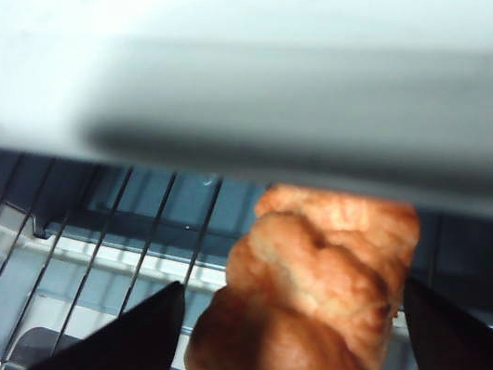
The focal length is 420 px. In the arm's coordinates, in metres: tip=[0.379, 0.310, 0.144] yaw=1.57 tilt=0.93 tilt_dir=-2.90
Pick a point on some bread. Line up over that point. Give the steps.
Bread: at (288, 342)
Where the gripper would land: (296, 293)
Gap right in the picture: about 0.007 m
Gap up in the picture: about -0.019 m
Picture right, in the arm's axes = (cos(yaw), sin(yaw)) = (cos(1.57), sin(1.57)) = (0.001, 1.000)
Picture up, in the arm's axes = (-sin(yaw), cos(yaw)) = (-1.000, 0.001)
Move = gap right * picture right + gap up * picture up = 0.007 * (0.001, 1.000) + (-0.019) * (-1.000, 0.001) = (0.019, 0.007) m
New position = tip + move = (0.379, 0.310) + (0.019, 0.007) = (0.398, 0.317) m
Length of the move = sqrt(0.019^2 + 0.007^2) = 0.02025 m
Lined up before moving (within 0.02 m)? 0.02025 >= 0.02, so no
